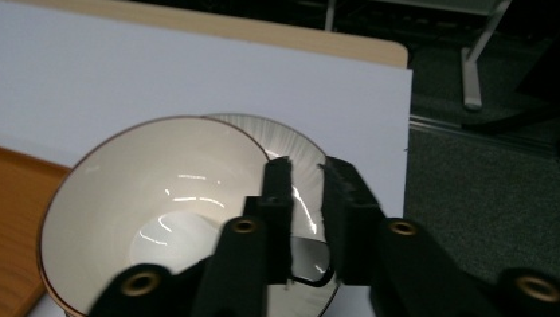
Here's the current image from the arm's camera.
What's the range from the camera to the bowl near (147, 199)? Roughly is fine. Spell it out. one hundred eighty-five millimetres
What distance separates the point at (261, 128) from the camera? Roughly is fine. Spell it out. two hundred forty millimetres
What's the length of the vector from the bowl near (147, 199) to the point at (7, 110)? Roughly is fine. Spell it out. two hundred twenty-nine millimetres
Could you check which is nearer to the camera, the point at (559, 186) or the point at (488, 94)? the point at (559, 186)
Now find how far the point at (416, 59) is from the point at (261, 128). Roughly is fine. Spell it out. one thousand six hundred thirteen millimetres
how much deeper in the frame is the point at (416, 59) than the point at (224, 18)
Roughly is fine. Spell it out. one thousand one hundred twenty-two millimetres
